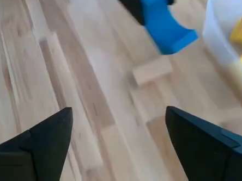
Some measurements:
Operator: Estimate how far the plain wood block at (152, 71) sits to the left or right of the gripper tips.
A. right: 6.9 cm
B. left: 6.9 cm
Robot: A.
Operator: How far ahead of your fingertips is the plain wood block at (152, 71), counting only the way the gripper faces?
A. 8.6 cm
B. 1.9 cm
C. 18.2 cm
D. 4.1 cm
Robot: C.
